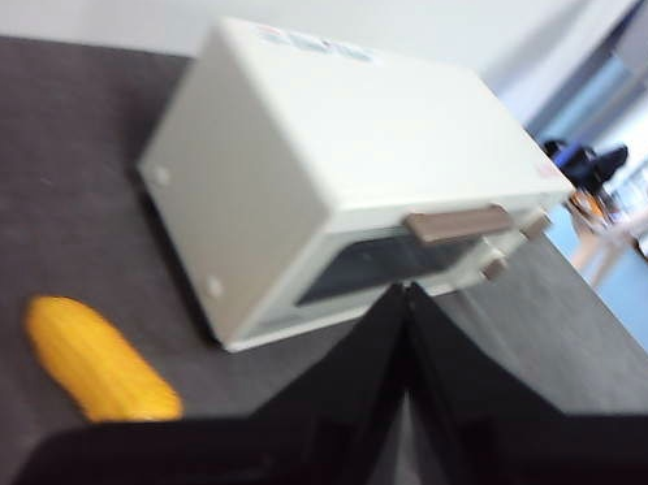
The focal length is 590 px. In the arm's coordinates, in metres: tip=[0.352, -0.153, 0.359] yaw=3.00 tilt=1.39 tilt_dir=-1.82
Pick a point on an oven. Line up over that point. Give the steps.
Oven: pixel (331, 196)
Where the gripper would land: below the image
Gap right in the image ≈ 0.022 m
Gap up in the image ≈ 0.234 m
Image right, in the arm's axes = (cos(yaw), sin(yaw)) = (cos(3.00), sin(3.00)) = (-0.990, 0.141)
Image up, in the arm's axes = (-sin(yaw), cos(yaw)) = (-0.141, -0.990)
Move = gap right × image right + gap up × image up = 0.022 × (-0.990, 0.141) + 0.234 × (-0.141, -0.990) = (-0.055, -0.229) m
Target = tip + move = (0.352, -0.153) + (-0.055, -0.229) = (0.297, -0.382) m
Distance to move = √((-0.055)² + (-0.229)²) = 0.236 m
Lined up already (within 0.02 m)? 0.236 ≥ 0.02, so no
